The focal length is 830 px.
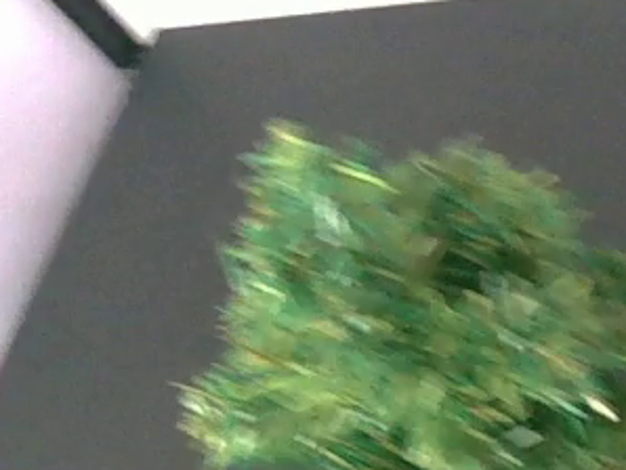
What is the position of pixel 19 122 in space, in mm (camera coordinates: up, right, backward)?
(105, -277, -833)

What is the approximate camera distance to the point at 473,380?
0.800ft

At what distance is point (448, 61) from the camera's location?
0.66 metres

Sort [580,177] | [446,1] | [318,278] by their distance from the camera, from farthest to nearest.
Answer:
[446,1]
[580,177]
[318,278]

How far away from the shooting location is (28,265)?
839mm

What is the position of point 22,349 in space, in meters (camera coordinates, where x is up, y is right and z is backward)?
(-0.101, -0.251, -0.737)

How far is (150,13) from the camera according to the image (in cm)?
87.7

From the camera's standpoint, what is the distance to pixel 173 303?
0.68 m

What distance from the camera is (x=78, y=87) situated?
89.3 cm

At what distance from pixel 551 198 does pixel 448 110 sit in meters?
0.36

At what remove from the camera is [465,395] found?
24.7cm

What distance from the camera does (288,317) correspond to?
0.25 m

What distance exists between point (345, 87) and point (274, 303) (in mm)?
477

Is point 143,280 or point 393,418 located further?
point 143,280

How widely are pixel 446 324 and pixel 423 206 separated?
4.5 cm

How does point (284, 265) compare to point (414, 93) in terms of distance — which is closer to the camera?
point (284, 265)

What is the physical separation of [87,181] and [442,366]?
24.86 inches

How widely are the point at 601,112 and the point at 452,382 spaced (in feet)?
1.25

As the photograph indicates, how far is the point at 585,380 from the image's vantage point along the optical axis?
9.47 inches

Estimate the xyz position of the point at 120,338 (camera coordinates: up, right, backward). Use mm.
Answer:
(-86, -155, -683)

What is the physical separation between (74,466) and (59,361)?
0.339 ft

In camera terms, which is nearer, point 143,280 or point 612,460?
point 612,460

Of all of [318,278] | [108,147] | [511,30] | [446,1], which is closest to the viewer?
[318,278]
